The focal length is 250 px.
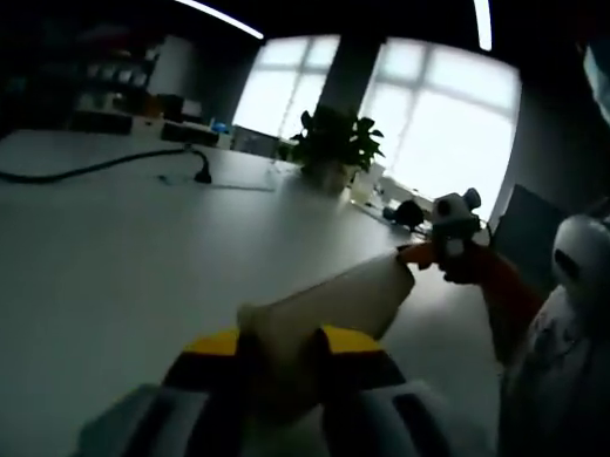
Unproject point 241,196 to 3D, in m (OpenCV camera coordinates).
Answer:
(-0.126, -0.064, 0.471)

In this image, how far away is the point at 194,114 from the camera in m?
2.83

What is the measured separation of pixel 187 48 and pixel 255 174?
4.67 metres

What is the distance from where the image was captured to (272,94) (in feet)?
11.01

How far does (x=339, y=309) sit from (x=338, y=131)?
37.21 inches

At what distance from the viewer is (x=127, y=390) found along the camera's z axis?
7.8 cm

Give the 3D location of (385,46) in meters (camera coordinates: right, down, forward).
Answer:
(1.030, -2.178, 2.254)

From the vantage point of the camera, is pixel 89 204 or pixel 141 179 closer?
pixel 89 204

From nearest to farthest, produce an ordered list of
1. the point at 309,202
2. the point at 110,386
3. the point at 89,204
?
the point at 110,386 < the point at 89,204 < the point at 309,202

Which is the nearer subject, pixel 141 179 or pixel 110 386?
pixel 110 386

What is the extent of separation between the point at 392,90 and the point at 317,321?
287.1 cm

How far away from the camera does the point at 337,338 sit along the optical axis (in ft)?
0.34

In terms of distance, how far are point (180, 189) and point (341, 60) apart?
315.8cm

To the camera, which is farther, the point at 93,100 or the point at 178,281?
the point at 93,100

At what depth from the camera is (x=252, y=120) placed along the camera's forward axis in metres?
3.64

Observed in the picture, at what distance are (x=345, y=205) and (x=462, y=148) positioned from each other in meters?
1.95

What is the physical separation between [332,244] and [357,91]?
2.78 metres

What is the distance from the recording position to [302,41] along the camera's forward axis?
2952mm

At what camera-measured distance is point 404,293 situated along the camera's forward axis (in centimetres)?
24.7

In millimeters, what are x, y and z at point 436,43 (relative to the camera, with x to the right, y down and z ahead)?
(1543, -2030, 1867)

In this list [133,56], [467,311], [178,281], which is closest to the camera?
[178,281]

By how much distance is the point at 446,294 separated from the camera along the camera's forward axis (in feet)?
1.22

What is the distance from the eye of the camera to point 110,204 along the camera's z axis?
235 mm
